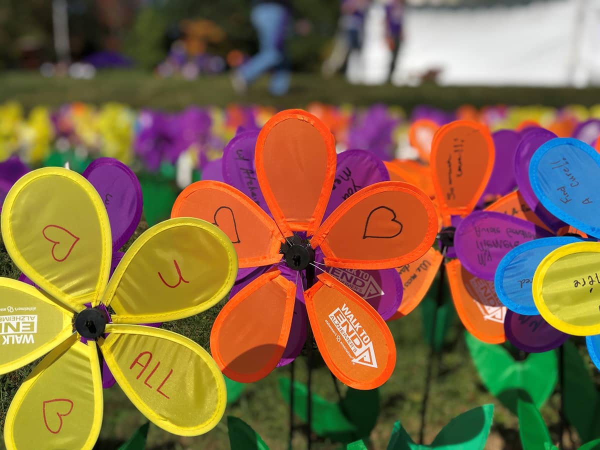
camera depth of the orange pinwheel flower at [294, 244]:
97.4cm
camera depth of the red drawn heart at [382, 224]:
96.7cm
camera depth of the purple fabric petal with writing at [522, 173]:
106.2cm
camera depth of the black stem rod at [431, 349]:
127.2cm
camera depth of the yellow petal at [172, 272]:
91.3cm
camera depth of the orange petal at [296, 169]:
98.3cm
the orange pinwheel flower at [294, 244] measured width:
27.6cm
